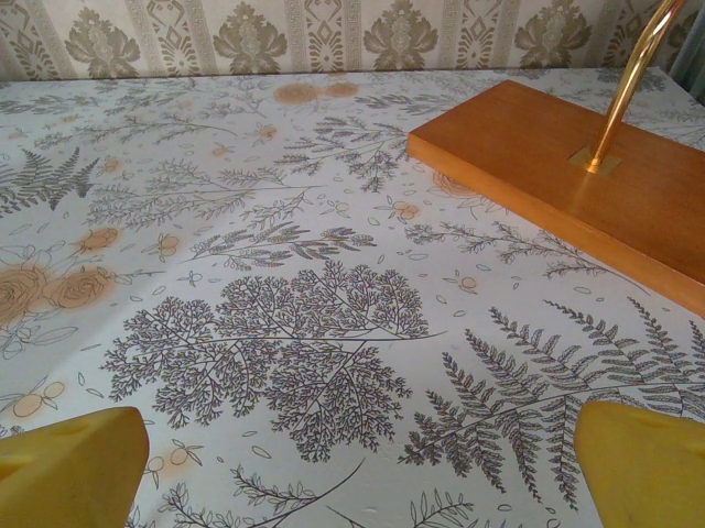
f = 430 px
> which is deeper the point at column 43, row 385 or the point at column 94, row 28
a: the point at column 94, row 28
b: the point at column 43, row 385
a
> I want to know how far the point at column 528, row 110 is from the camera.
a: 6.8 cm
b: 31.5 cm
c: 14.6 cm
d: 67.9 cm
b
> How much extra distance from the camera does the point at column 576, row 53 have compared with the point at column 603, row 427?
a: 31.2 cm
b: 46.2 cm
a
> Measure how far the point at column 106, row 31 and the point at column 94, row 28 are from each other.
0.9 cm
